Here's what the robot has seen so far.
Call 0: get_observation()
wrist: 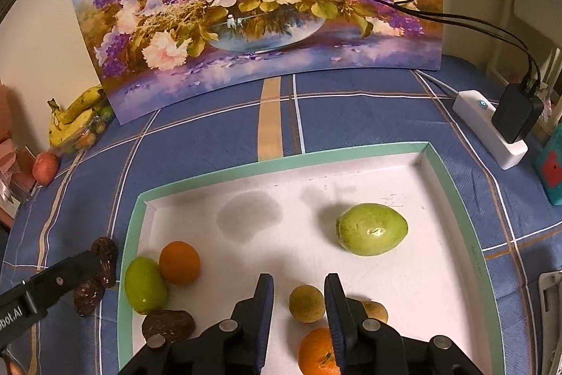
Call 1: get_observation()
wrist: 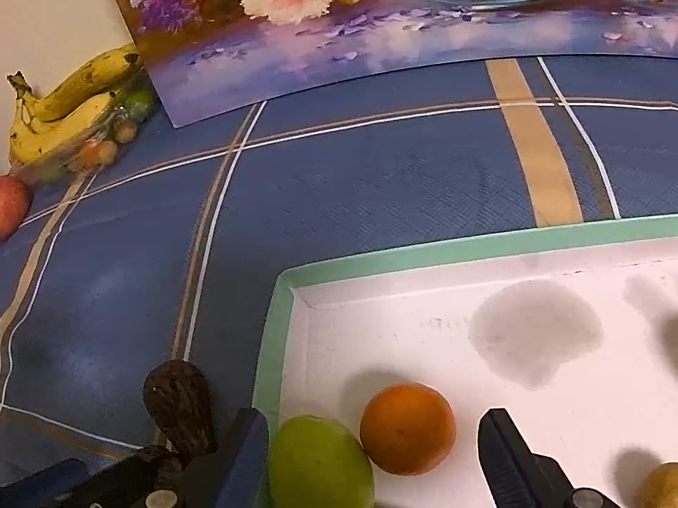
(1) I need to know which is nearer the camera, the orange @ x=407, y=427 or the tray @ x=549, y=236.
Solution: The orange
